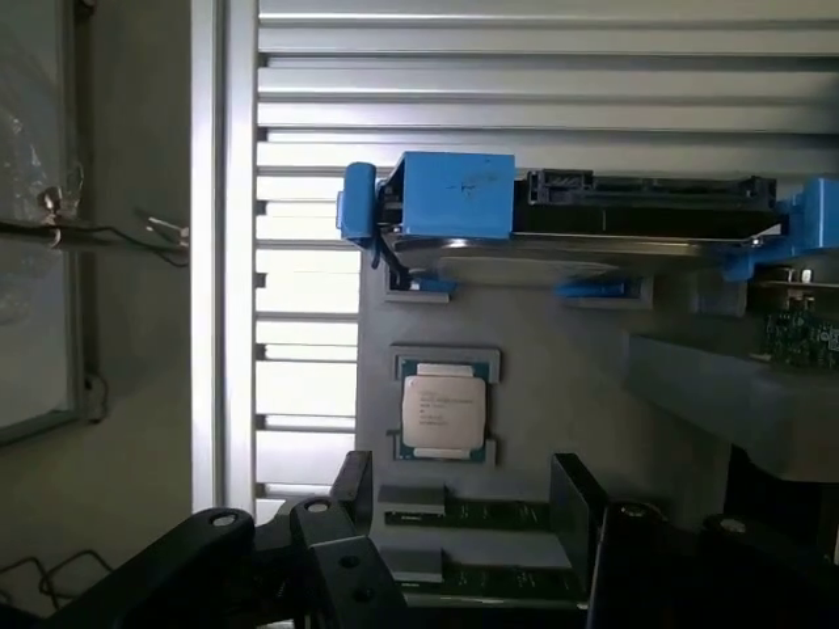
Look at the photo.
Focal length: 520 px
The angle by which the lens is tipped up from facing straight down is 3 deg.
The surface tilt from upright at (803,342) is 6 deg.
